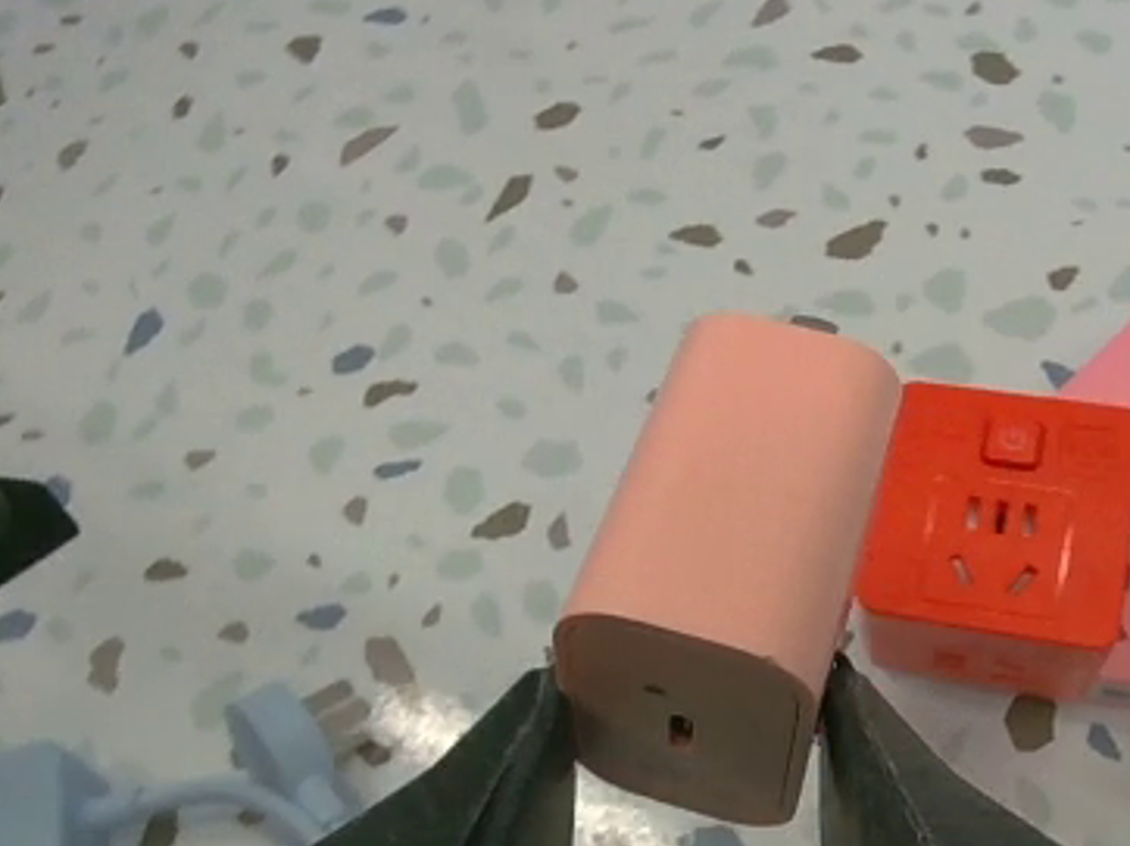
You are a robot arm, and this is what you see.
If the red cube at (1012,519) had to be moved to sit on the centre marker, should it go right or left?
1. left
2. right
1
In a horizontally flipped copy of this photo, is the plug to the left or right of the red cube at (1012,519)?
1. right
2. left
1
With focus locked on the plug, does the red cube at (1012,519) sit behind the focus or in front of the focus?
1. in front of the focus
2. behind the focus
2
If depth is the z coordinate along the optical axis, pointing away from the lens, is the depth of the plug lower than that of the red cube at (1012,519)?
1. no
2. yes
2
